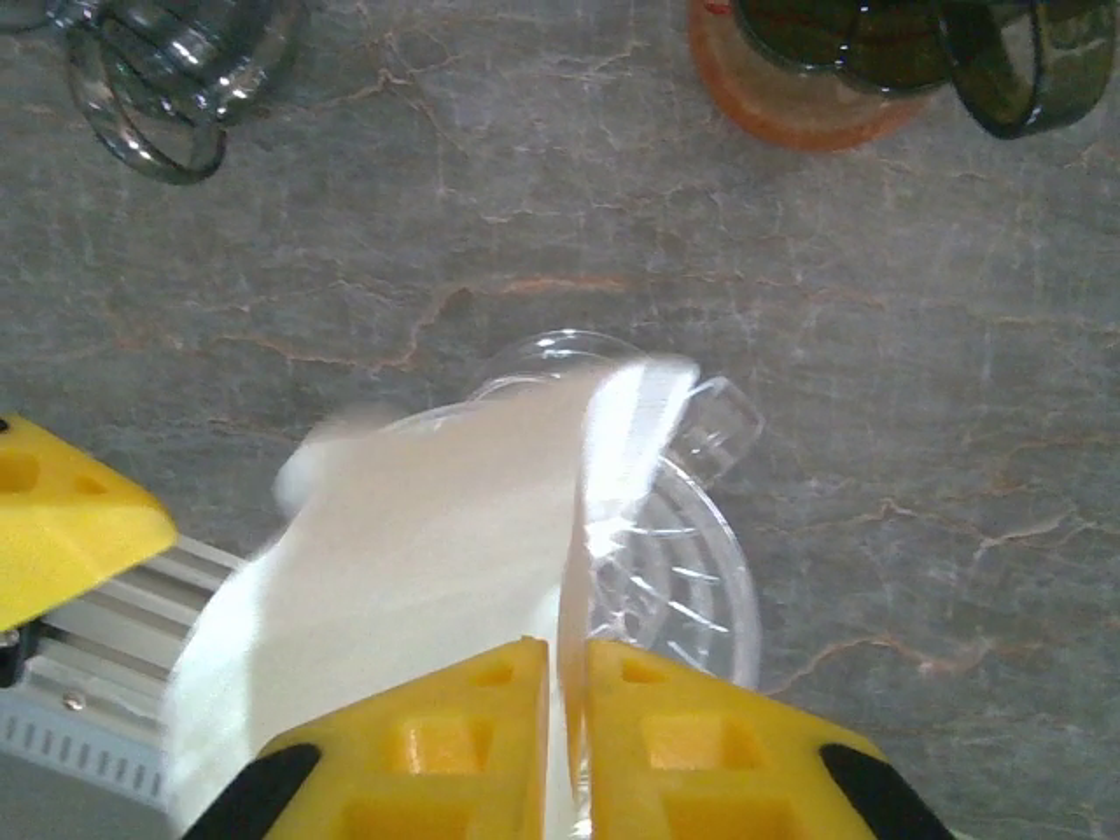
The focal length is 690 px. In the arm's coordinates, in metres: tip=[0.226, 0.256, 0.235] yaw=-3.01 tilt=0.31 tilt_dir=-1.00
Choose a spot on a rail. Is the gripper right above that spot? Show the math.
Rail: pixel (105, 657)
Going straight down, the gripper lands at: (633, 406)
Error right in the picture ~ -0.281 m
Error up in the picture ~ -0.141 m
Picture right, in the arm's axes = (cos(yaw), sin(yaw)) = (cos(-3.01), sin(-3.01)) = (-0.991, -0.131)
Picture up, in the arm's axes = (-sin(yaw), cos(yaw)) = (0.131, -0.991)
Move = error right * picture right + error up * picture up = -0.281 * (-0.991, -0.131) + (-0.141) * (0.131, -0.991) = (0.260, 0.177) m
New position = tip + move = (0.226, 0.256) + (0.260, 0.177) = (0.486, 0.433) m
Distance to move = sqrt(0.260**2 + 0.177**2) = 0.315 m
Lined up (within 0.02 m)? 0.315 >= 0.02, so no
